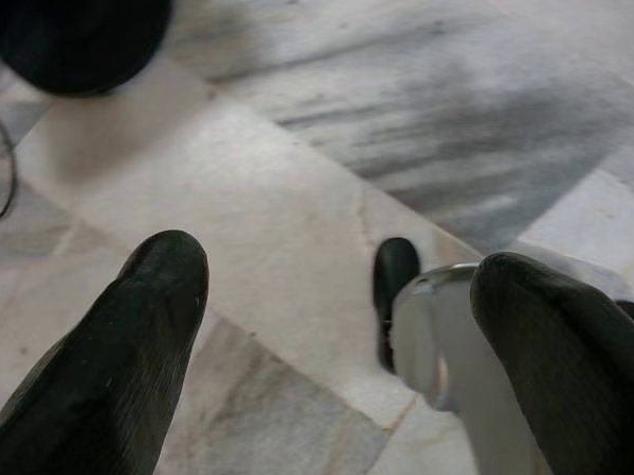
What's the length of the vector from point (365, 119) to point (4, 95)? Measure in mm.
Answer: They're about 566 mm apart.
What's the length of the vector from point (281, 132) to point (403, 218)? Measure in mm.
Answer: They're about 222 mm apart.
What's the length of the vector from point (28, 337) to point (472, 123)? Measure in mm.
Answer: They're about 753 mm apart.
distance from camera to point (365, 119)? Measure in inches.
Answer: 25.1 in or so.
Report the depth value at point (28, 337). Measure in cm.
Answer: Roughly 67.2 cm.
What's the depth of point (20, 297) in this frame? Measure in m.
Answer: About 0.673 m.
